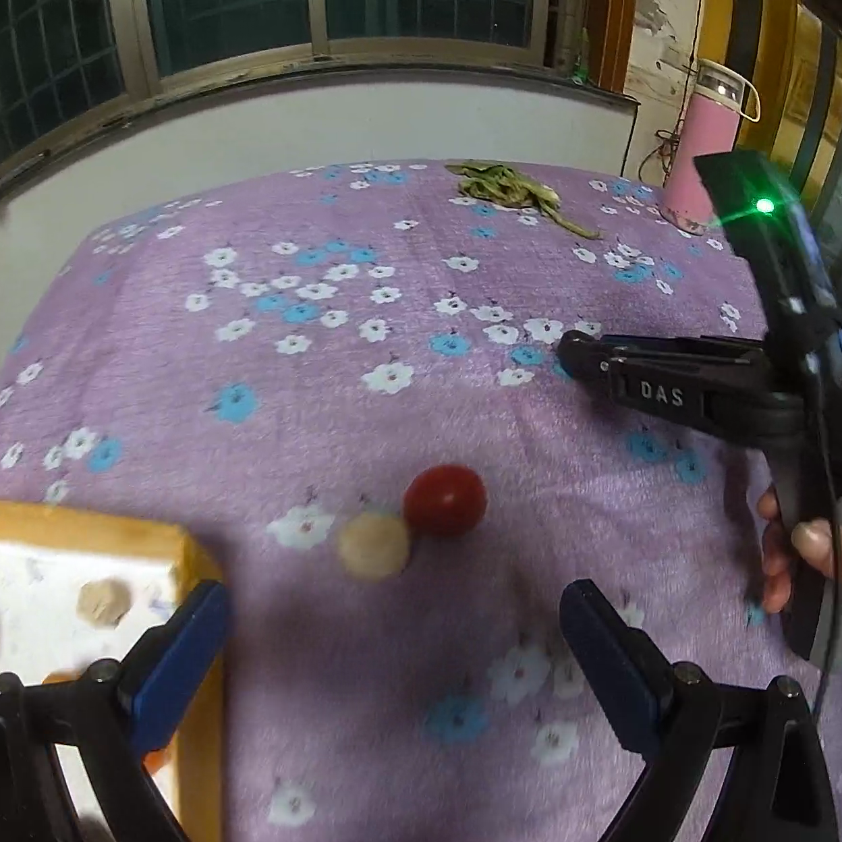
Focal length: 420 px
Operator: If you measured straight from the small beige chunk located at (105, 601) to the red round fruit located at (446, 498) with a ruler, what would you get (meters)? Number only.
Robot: 0.150
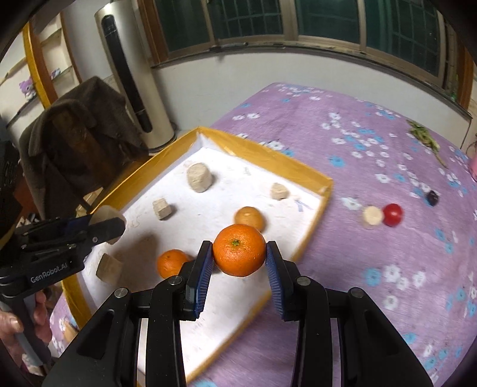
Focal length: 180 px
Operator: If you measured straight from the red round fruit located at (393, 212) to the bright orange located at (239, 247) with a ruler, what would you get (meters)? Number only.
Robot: 0.197
